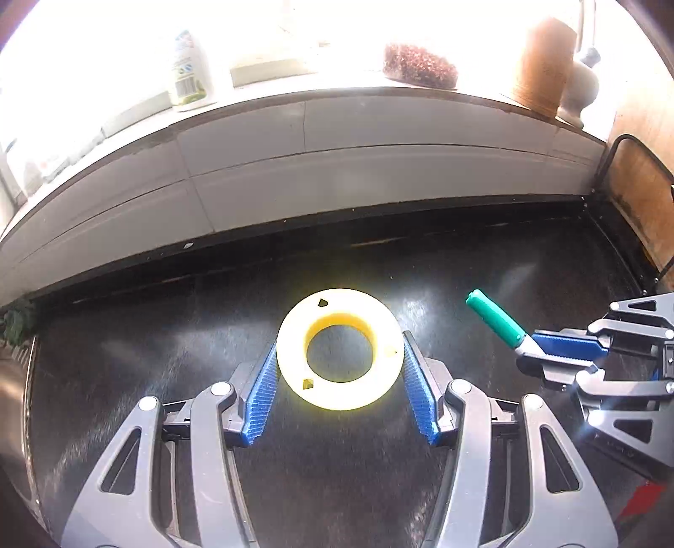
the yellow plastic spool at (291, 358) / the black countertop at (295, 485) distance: 0.140m
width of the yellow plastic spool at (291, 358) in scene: 0.056m
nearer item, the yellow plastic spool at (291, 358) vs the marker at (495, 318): the yellow plastic spool
